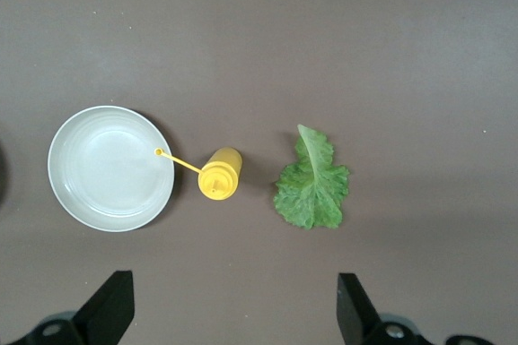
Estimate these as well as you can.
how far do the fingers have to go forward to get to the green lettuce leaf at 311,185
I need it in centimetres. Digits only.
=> 36.4
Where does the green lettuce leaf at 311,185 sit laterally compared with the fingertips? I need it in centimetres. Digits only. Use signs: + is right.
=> 9.1
